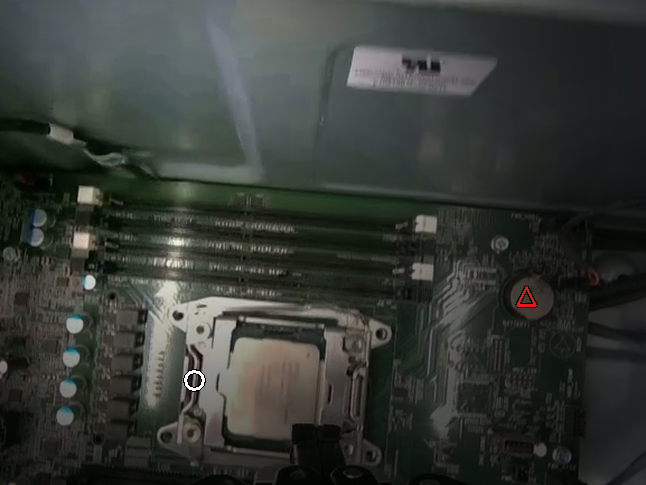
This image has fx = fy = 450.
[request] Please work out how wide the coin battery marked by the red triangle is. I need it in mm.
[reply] about 23 millimetres
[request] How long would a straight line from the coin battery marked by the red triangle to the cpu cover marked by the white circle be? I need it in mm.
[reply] about 155 millimetres
